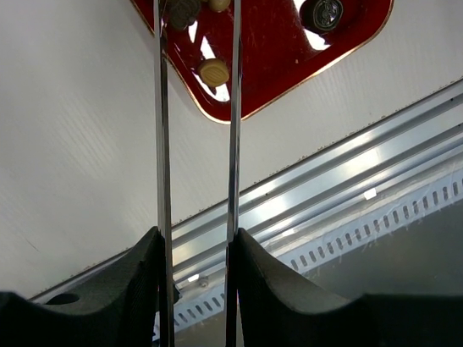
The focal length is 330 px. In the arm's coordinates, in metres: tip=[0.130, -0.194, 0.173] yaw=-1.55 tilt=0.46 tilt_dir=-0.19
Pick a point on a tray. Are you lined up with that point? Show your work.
Tray: at (283, 53)
Going straight down, the gripper lands at: (179, 140)
Offset right in the image ≈ 0.087 m
Offset up in the image ≈ 0.072 m
Image right, in the arm's axes = (cos(yaw), sin(yaw)) = (cos(-1.55), sin(-1.55)) = (0.021, -1.000)
Image up, in the arm's axes = (-sin(yaw), cos(yaw)) = (1.000, 0.021)
Move = offset right · image right + offset up · image up = 0.087 · (0.021, -1.000) + 0.072 · (1.000, 0.021) = (0.074, -0.085) m
Goal = tip + move = (0.130, -0.194) + (0.074, -0.085) = (0.204, -0.279) m
Length of the move = √(0.074² + (-0.085)²) = 0.113 m
Lined up (within 0.02 m)? 0.113 ≥ 0.02, so no
